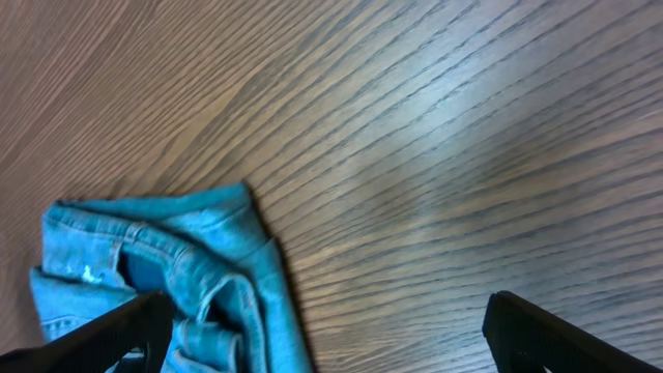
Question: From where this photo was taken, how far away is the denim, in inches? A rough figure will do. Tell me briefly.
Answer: Somewhere near 9 inches.

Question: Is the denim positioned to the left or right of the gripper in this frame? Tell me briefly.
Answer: left

